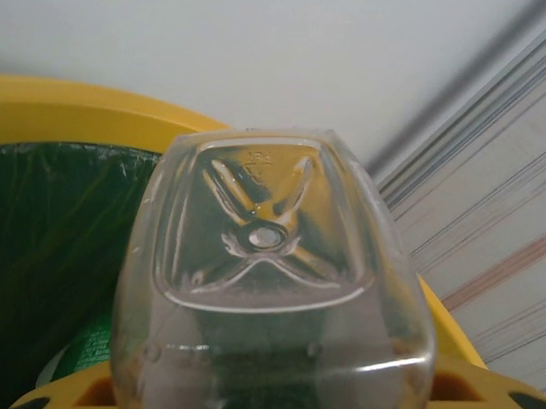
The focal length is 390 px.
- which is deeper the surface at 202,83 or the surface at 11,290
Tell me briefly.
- That's the surface at 202,83.
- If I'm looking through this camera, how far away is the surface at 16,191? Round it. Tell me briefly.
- 14 cm from the camera.
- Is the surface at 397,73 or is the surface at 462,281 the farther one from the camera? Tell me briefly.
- The more distant is the surface at 462,281.
